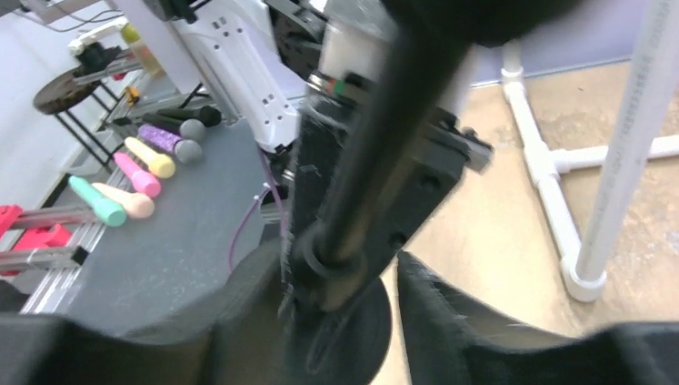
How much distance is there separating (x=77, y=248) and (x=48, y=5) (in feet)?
2.235

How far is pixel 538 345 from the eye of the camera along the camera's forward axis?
0.144 ft

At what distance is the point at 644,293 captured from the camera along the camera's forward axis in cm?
41.9

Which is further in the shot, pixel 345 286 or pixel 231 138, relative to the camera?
pixel 231 138

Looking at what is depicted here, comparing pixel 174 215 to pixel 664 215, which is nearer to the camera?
pixel 664 215

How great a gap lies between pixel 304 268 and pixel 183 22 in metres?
0.403

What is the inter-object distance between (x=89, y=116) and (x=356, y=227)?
255.8cm

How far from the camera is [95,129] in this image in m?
2.297

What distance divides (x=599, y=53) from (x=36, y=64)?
3004 mm

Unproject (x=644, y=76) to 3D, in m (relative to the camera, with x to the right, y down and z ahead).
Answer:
(0.176, -0.066, 0.222)

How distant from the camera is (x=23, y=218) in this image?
89.1 centimetres

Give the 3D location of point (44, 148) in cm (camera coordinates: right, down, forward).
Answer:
(-184.7, -27.4, 247.0)

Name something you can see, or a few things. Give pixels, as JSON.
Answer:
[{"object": "thin rod", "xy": [378, 131]}]

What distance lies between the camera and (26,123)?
2.364 meters

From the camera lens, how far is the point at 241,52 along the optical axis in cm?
47.0

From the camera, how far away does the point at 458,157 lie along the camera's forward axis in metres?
0.148

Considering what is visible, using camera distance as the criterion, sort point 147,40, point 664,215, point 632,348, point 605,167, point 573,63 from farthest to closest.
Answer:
point 147,40
point 573,63
point 664,215
point 605,167
point 632,348

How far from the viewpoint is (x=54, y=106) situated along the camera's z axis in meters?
1.794
